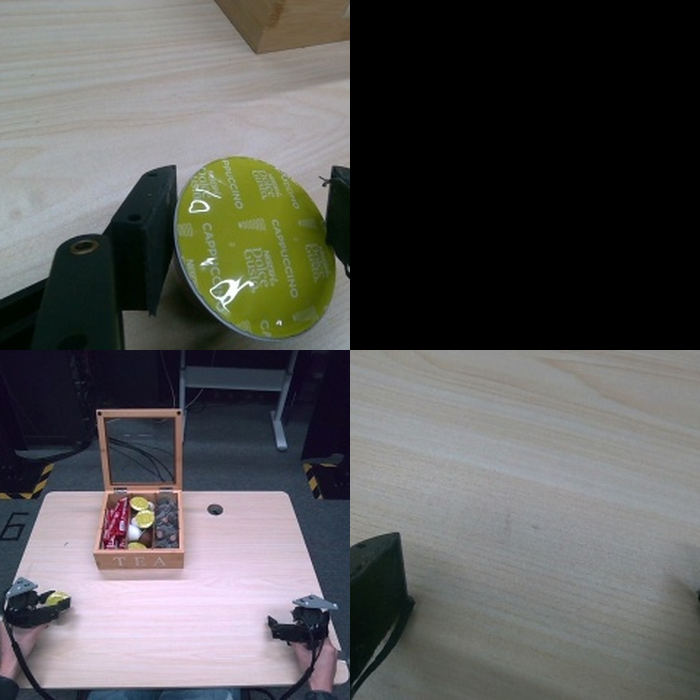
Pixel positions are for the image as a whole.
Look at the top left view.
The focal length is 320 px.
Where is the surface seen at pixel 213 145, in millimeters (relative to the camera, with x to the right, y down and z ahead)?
(19, -14, 153)

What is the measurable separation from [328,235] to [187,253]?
0.043m

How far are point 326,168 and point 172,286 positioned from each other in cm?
9.4

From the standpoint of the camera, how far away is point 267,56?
0.192 meters

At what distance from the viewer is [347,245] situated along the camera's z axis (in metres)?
0.081

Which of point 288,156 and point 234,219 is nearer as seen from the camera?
point 234,219

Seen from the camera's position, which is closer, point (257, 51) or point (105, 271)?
point (105, 271)

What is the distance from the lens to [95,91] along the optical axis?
0.167 meters

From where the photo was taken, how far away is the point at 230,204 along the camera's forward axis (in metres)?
0.093

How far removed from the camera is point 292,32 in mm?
186

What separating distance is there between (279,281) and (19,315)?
0.059 m

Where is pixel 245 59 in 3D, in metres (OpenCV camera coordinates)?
(0.043, -0.071, 0.189)

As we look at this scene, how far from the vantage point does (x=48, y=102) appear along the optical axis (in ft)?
0.527

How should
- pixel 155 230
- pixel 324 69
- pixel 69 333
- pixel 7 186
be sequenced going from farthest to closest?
pixel 324 69 > pixel 7 186 > pixel 155 230 > pixel 69 333

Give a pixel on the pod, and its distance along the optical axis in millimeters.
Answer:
(254, 254), 84 millimeters

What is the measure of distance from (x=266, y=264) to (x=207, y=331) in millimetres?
44

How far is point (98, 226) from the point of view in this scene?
0.129 meters

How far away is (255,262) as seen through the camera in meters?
0.084
